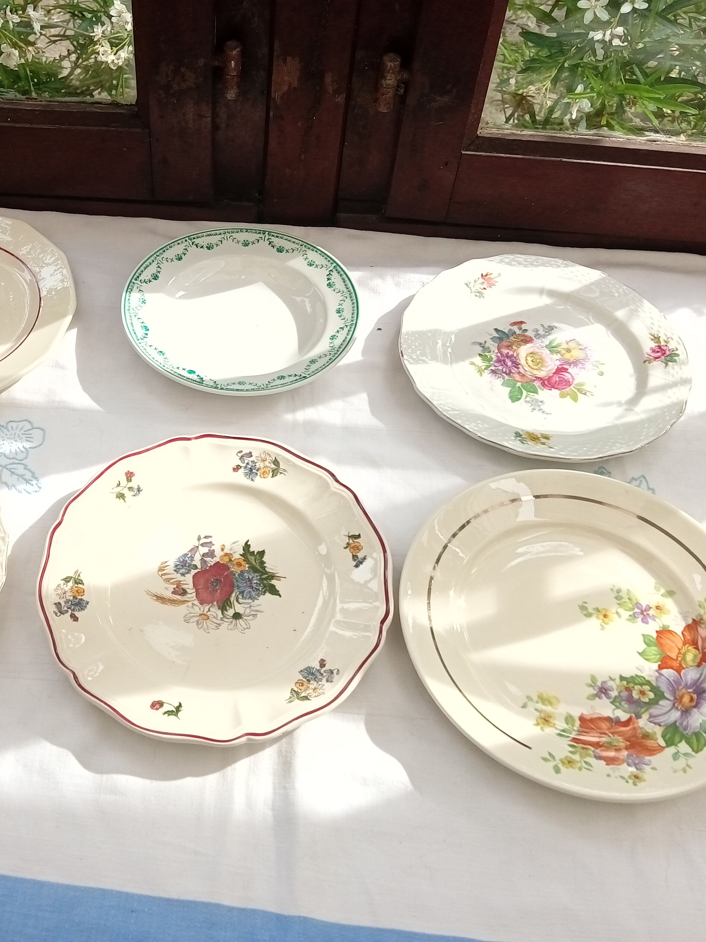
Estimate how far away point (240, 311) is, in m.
0.850
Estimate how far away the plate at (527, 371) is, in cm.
84.7
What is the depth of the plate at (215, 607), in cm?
71.7
